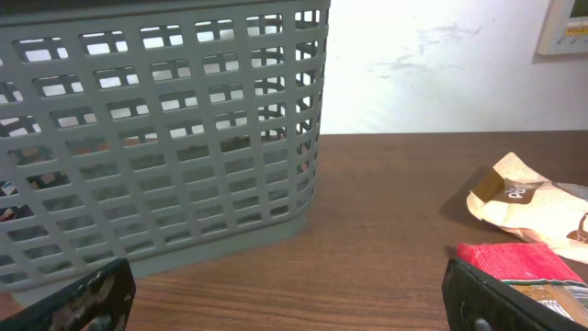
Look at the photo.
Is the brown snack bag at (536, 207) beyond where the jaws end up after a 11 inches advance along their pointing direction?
no
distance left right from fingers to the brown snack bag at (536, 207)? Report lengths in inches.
Maybe 10.6 inches to the right.
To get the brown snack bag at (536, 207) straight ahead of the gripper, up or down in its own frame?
You'd move down.
